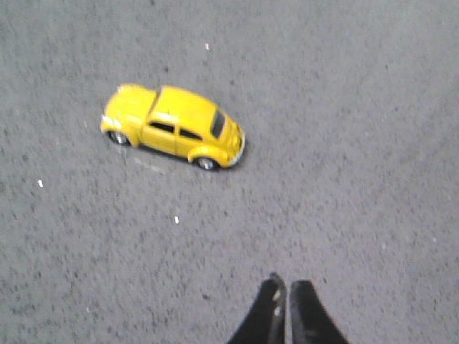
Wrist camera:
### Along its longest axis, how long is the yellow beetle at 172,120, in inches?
4.3 inches

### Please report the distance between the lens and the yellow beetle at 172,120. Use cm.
33.2 centimeters

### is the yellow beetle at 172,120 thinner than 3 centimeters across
Nope

